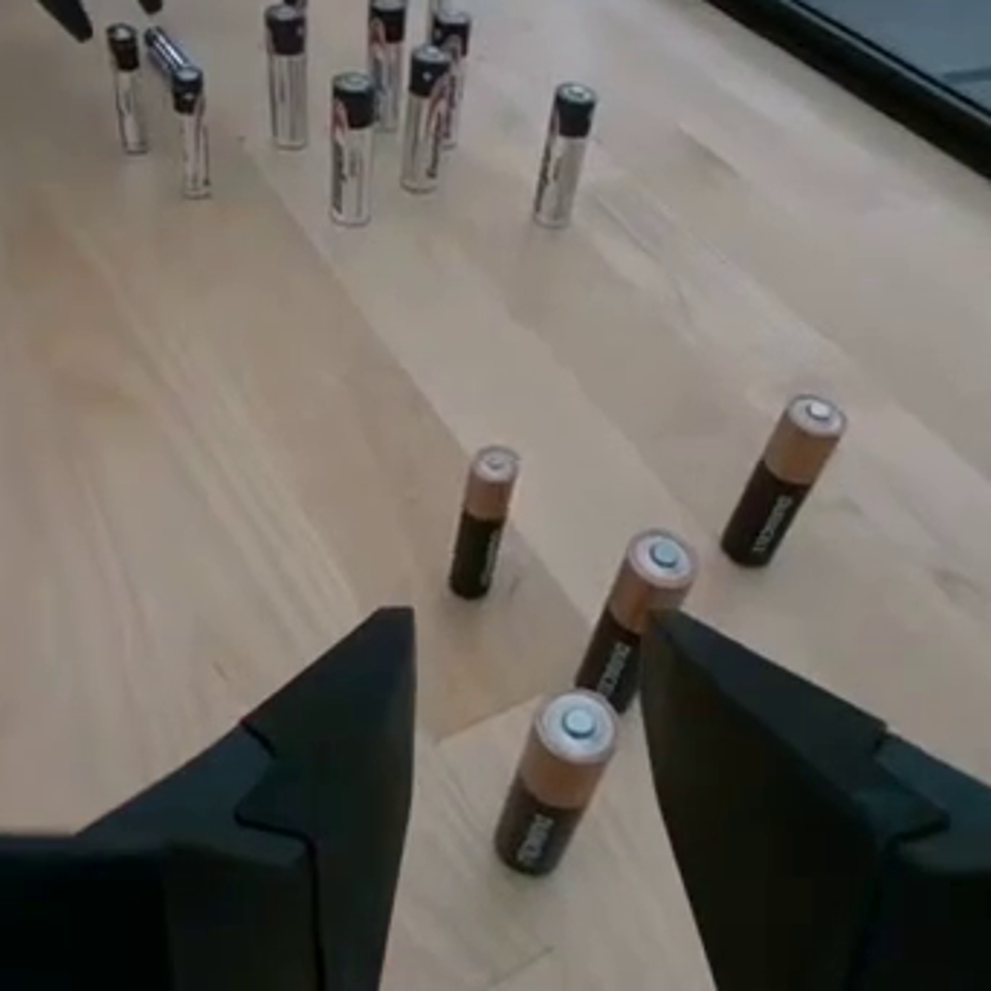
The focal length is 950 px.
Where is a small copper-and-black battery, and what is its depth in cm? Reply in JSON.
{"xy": [572, 737], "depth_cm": 14.6}
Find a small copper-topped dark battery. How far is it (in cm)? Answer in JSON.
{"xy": [809, 427], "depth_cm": 20.4}
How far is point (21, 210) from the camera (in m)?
0.31
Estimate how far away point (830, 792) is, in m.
0.07
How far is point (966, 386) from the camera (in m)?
0.30
